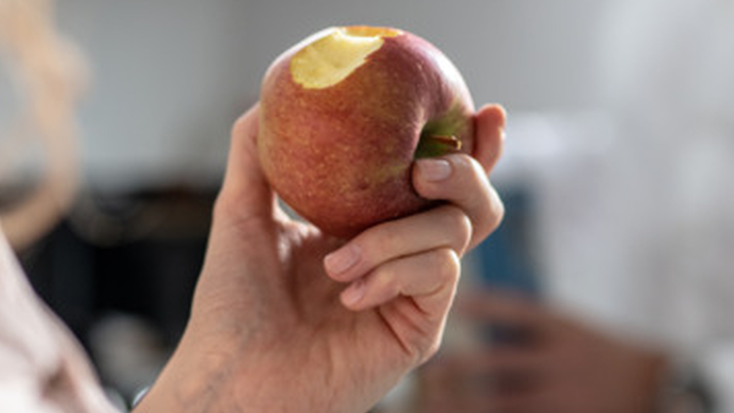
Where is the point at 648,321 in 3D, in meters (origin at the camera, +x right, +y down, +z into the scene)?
(0.32, 0.13, 1.52)

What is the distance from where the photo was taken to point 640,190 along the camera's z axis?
1.53 metres

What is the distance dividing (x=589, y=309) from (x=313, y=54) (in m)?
1.07

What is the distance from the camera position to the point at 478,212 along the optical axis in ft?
1.98

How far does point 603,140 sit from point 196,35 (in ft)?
3.39

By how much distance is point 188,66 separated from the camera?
2.38 meters

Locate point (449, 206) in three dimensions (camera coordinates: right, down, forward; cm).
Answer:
(4, 0, 60)

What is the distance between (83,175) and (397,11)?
0.83 m

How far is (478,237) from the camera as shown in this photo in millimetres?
627

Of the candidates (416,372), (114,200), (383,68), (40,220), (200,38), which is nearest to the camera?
(383,68)

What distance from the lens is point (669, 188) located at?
4.89 feet

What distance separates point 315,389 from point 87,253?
4.13 feet

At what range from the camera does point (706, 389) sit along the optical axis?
1.29 metres

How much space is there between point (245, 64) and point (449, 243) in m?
2.00

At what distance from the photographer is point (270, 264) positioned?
63 centimetres

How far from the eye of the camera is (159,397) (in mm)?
592

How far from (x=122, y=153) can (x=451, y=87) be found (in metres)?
1.68

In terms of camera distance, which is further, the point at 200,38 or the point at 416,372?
the point at 200,38

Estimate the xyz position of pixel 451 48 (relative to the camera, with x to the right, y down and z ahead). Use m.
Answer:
(0.16, -0.31, 2.51)

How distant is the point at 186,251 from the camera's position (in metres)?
1.76

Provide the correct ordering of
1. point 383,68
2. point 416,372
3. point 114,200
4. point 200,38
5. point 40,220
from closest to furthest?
point 383,68 < point 40,220 < point 416,372 < point 114,200 < point 200,38

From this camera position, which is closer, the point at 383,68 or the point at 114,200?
the point at 383,68
